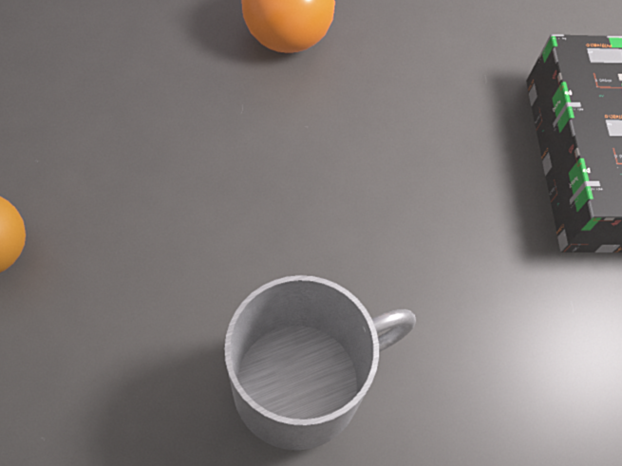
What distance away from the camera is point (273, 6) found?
540 mm

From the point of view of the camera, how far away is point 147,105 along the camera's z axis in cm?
56.5

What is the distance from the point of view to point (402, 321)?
0.412 meters

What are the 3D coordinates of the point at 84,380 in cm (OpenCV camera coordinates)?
(-15.5, 10.1, 45.9)

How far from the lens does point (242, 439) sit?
0.447m

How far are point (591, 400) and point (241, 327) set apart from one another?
25.6 cm

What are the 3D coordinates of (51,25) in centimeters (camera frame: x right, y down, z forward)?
(-23.0, -18.5, 59.8)

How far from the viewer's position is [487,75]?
60.0 cm

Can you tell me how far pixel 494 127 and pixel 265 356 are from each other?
0.280 m

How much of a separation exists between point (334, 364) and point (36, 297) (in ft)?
0.723

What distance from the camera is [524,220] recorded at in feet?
1.755

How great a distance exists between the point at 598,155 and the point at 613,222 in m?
0.053

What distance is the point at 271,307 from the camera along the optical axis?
0.434 m

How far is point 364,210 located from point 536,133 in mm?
171

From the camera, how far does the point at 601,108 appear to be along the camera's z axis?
515 mm

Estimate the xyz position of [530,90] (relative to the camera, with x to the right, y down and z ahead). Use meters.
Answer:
(0.193, -0.125, 0.589)

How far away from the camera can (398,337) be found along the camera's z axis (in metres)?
0.447
